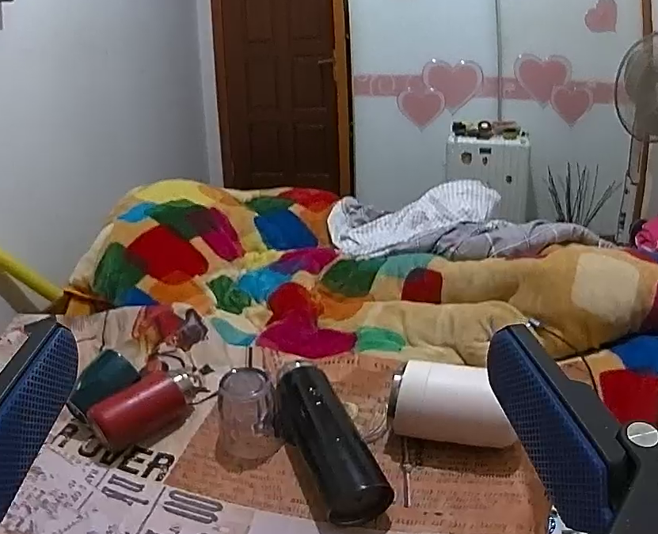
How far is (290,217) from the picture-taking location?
1.265 m

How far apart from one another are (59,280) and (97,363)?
4.836ft

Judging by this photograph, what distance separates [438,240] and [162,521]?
30.93 inches

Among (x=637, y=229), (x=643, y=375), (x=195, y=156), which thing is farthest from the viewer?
(x=195, y=156)

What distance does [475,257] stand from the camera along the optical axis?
97.2cm

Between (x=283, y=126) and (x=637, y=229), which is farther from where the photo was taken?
(x=283, y=126)

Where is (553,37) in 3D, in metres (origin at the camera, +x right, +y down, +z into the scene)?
(1.064, -1.003, 1.908)

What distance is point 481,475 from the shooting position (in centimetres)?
45.7

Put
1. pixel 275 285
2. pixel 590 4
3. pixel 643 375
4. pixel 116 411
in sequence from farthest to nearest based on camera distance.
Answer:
pixel 590 4, pixel 275 285, pixel 643 375, pixel 116 411

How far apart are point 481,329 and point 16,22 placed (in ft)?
5.756

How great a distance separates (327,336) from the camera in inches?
33.84

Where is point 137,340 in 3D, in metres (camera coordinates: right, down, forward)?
(-0.330, 0.137, 0.808)

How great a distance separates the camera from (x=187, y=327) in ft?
2.558

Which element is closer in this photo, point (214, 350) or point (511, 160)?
point (214, 350)

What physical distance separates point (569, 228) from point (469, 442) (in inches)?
25.83

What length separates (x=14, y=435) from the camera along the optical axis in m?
0.080

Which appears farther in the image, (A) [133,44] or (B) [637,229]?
(A) [133,44]

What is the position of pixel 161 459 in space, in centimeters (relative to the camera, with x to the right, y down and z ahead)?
(-17.7, 21.8, 49.1)

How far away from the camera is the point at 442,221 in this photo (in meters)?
1.132

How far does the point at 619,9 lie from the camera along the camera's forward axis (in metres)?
1.772

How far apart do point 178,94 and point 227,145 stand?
0.534 metres

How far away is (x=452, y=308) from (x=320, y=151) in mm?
2282

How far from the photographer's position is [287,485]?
465 millimetres
